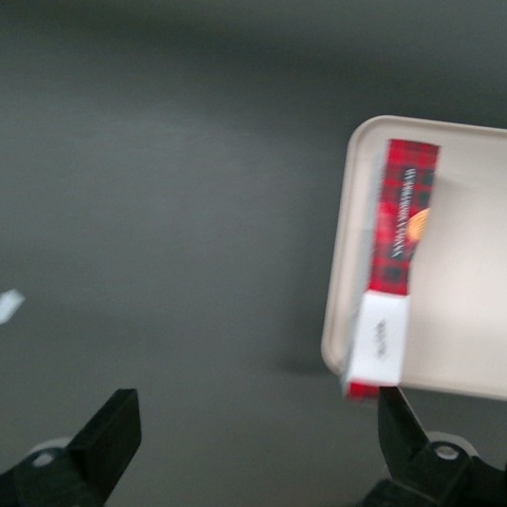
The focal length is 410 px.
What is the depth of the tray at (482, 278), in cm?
41.6
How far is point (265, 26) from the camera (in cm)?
41.3
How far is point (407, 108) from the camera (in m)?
0.410
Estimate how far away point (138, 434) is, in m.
0.149
